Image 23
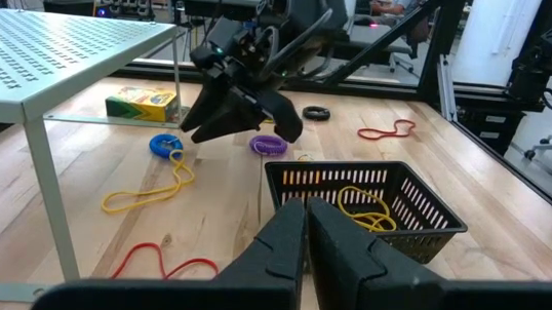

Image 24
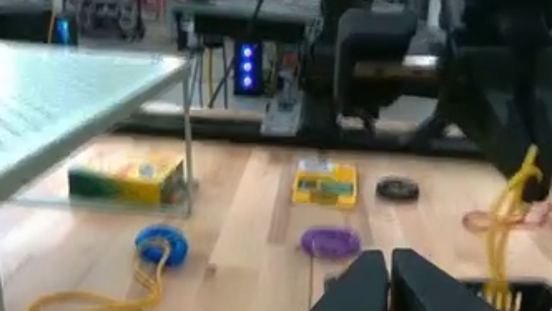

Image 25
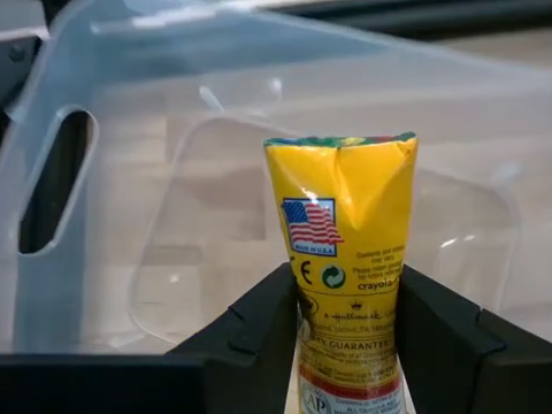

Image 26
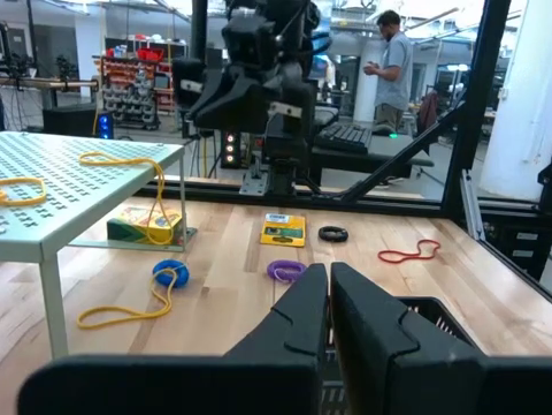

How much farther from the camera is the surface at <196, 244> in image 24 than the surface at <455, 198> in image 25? 32.8 cm
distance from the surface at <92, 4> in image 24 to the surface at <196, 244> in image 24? Approx. 402.6 cm
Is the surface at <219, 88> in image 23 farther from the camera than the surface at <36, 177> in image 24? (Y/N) Y
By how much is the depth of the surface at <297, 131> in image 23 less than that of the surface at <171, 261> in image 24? 8.2 cm
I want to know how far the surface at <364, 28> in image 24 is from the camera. Approx. 27.2 cm
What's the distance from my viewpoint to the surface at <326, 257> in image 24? Approx. 48.2 cm
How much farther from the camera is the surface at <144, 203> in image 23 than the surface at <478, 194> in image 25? 17.9 cm
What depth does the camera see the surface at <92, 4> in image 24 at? Approx. 414.1 cm
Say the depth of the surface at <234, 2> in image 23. Approx. 111.5 cm
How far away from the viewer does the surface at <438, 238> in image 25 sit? Approx. 17.2 cm
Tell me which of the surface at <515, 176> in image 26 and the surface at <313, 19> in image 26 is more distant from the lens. The surface at <515, 176> in image 26
